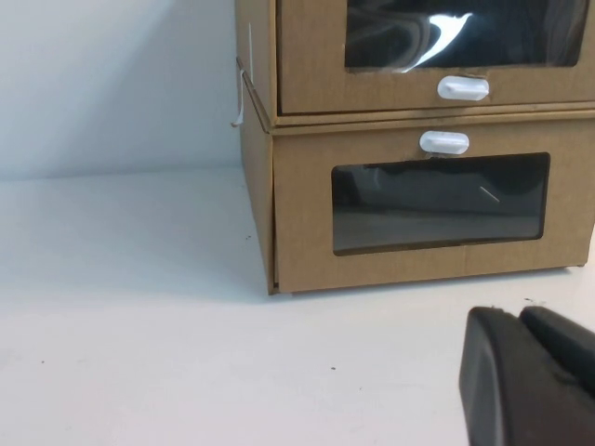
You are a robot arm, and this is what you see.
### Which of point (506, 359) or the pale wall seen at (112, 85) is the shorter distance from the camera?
point (506, 359)

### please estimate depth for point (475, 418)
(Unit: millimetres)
around 106 millimetres

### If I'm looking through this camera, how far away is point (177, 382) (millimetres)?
around 365 millimetres

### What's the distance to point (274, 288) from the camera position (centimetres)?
around 45.3 centimetres

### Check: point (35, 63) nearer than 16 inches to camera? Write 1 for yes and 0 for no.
0

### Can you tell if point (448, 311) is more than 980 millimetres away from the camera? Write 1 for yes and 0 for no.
0

